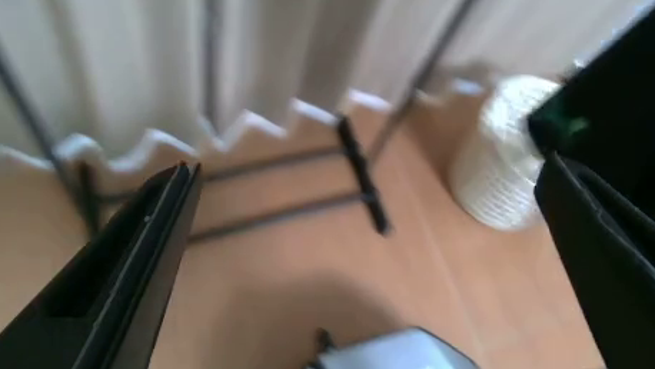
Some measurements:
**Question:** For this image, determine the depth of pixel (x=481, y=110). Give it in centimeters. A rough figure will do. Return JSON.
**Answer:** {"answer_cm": 168}

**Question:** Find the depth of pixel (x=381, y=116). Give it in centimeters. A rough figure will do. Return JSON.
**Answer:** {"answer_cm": 157}

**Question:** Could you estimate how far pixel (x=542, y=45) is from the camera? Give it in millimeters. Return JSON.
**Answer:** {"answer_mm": 1562}

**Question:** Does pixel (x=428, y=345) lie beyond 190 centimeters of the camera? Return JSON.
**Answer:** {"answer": false}

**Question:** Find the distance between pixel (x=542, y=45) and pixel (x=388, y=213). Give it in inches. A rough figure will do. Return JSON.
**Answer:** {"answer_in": 31}

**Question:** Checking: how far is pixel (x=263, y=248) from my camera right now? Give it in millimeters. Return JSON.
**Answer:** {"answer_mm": 1283}

